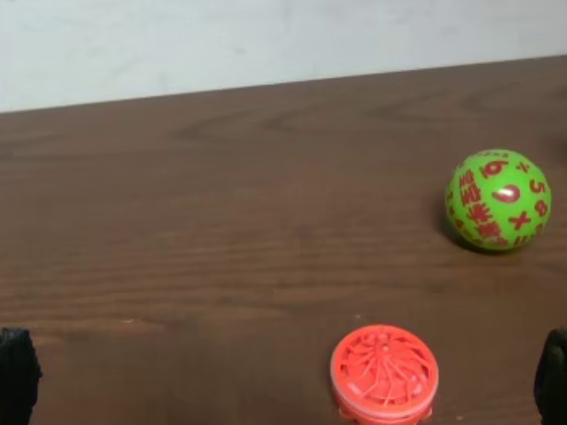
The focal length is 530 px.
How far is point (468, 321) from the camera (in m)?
0.309
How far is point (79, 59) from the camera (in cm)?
56.6
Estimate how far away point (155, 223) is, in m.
0.406
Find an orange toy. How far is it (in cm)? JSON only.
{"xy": [383, 363], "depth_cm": 25.9}
